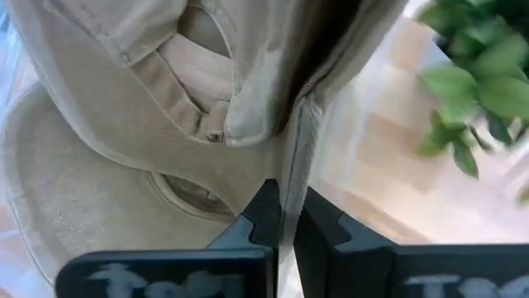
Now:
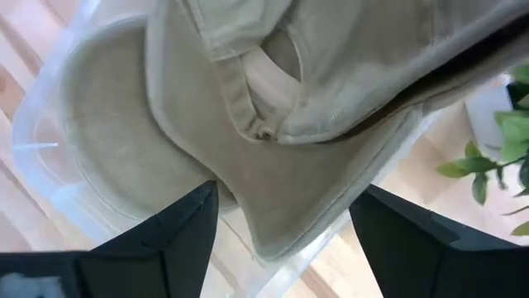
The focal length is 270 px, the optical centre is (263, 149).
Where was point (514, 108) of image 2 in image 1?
[451, 60]
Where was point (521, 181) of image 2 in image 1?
[494, 137]
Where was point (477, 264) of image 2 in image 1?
on the gripper
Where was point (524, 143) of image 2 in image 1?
[465, 94]
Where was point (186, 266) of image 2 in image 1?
on the gripper
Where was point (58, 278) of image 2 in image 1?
on the gripper
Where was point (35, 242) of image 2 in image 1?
out of view
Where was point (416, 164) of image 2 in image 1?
[394, 153]
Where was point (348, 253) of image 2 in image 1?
hidden
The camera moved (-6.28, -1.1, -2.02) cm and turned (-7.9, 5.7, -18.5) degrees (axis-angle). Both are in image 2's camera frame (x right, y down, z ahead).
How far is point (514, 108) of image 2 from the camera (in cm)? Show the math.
In image 1: (451, 60)
Lens distortion: small
Corrected for the turn = (451, 60) rotated by (7.9, -5.7, 18.5) degrees = (443, 85)
Shift in x = 443 - 514 = -71 px
Pixels from centre = 443 - 263 = 180 px
Depth = (focal length × move right - pixels from centre × move ahead) / shift = (270 × (-6.28) - 180 × (-2.02)) / (-71) = (-1695.6 - (-363.6)) / (-71) = -1332 / (-71) = 18.8 cm
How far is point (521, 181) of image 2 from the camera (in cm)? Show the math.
In image 1: (494, 137)
Lens distortion: small
Corrected for the turn = (494, 137) rotated by (7.9, -5.7, 18.5) degrees = (449, 167)
Shift in x = 449 - 521 = -72 px
Pixels from centre = 449 - 263 = 186 px
Depth = (focal length × move right - pixels from centre × move ahead) / shift = (270 × (-6.28) - 186 × (-2.02)) / (-72) = (-1695.6 - (-375.72)) / (-72) = -1319.88 / (-72) = 18.3 cm
